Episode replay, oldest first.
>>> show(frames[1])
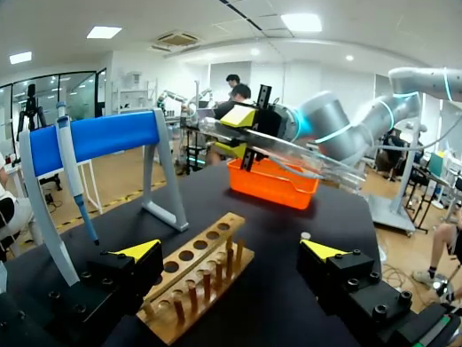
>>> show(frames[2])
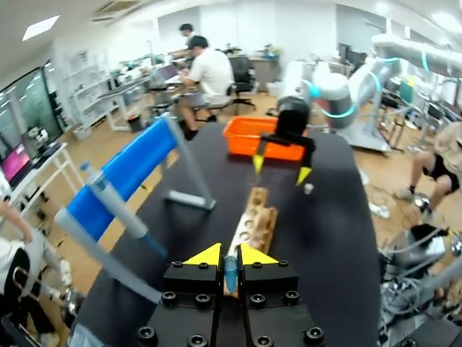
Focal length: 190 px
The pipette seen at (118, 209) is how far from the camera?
Around 0.232m.
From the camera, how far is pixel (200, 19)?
It's 4.029m away.
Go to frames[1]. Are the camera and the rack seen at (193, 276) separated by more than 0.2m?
yep
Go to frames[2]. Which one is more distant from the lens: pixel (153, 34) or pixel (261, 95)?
The farther one is pixel (153, 34).
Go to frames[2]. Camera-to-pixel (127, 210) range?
0.246m or so.
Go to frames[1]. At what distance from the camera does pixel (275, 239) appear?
That's 0.411m.
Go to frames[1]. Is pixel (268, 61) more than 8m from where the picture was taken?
nope
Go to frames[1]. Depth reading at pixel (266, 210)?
It's about 0.529m away.
